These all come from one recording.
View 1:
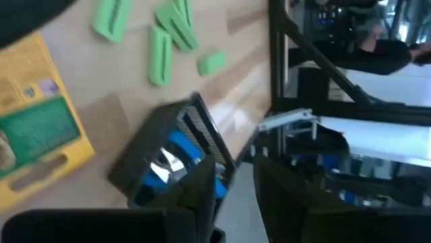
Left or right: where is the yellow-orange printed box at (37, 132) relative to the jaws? left
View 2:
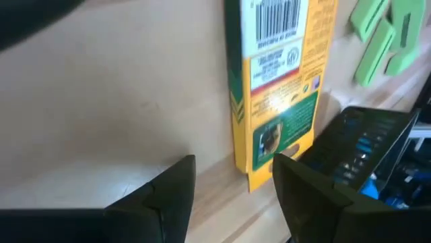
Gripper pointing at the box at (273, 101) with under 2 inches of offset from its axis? yep
